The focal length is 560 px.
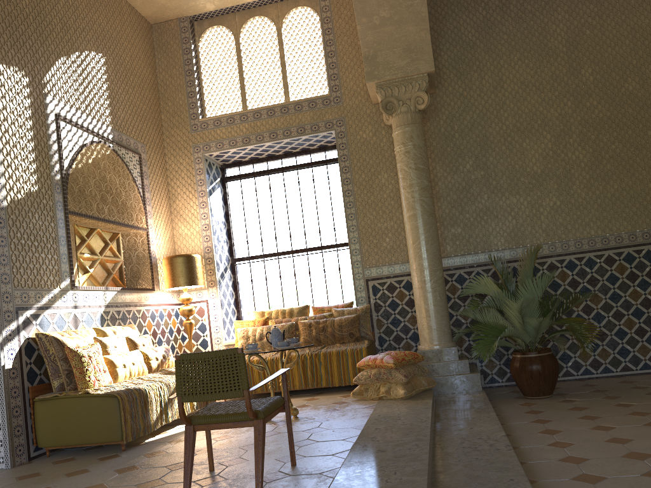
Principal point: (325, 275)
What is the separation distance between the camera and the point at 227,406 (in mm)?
5259

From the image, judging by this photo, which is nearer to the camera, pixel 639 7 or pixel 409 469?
pixel 409 469

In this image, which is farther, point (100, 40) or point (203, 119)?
point (203, 119)

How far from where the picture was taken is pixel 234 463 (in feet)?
18.7

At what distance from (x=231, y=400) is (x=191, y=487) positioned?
556cm

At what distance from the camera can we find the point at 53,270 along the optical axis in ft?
26.2

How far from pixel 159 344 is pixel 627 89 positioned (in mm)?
9800

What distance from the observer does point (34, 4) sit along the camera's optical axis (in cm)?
832

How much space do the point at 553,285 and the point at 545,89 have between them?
366 centimetres

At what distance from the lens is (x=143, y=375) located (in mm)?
8401

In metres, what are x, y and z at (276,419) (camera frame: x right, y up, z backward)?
(-0.69, -2.02, -7.90)

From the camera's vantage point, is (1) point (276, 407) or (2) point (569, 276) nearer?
(1) point (276, 407)

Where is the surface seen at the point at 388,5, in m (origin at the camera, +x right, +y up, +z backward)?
(1.05, 4.55, -9.48)

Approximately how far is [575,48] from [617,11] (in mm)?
955

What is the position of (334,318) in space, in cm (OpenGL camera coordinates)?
(16, -80, -1045)

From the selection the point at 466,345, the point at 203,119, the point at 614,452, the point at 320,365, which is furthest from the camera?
the point at 203,119

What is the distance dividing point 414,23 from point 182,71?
16.7ft

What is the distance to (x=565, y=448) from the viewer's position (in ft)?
20.1

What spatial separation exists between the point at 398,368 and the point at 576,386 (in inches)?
136

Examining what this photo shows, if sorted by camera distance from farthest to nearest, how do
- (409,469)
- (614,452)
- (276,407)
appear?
1. (614,452)
2. (276,407)
3. (409,469)

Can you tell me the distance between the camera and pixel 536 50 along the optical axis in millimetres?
10525

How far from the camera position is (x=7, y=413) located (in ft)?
22.2

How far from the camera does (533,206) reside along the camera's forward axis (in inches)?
411
